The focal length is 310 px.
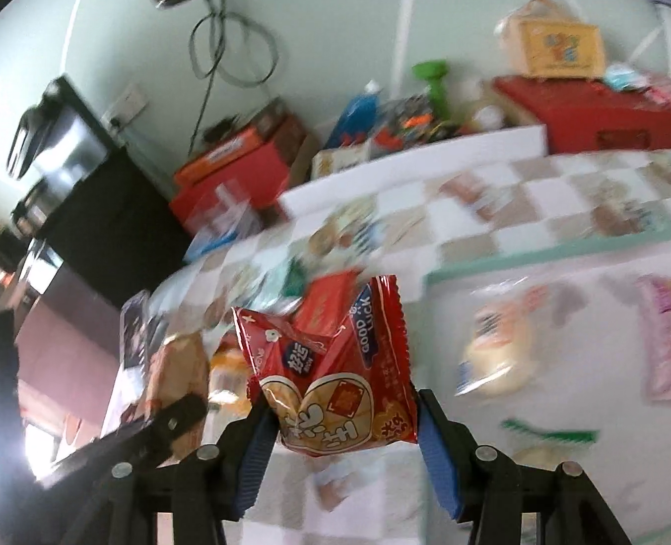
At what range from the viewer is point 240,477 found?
6.4 centimetres

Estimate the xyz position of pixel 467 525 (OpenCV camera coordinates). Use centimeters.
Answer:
(8.3, 15.4, 12.8)

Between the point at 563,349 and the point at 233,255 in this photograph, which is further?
the point at 233,255

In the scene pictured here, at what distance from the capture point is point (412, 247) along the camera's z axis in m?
0.315

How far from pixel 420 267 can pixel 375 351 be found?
0.211m

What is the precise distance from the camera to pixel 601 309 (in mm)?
175

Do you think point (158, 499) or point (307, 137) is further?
point (307, 137)

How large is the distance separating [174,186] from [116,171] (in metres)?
0.280

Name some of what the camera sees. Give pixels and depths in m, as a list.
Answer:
- red snack packet [333,371]: 0.095 m
- mint-rimmed tray [557,257]: 0.210 m

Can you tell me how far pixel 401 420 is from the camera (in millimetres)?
97

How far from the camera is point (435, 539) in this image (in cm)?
12.9

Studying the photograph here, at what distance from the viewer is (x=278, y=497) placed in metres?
0.194

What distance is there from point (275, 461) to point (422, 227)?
276 mm

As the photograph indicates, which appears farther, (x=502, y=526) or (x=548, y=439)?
(x=548, y=439)

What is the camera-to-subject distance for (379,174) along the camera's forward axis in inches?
16.30

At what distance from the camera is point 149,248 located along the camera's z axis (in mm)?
574

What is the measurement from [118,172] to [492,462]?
0.747 m

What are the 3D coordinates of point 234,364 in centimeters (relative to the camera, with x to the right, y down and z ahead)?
(-8.8, 7.7, 24.3)
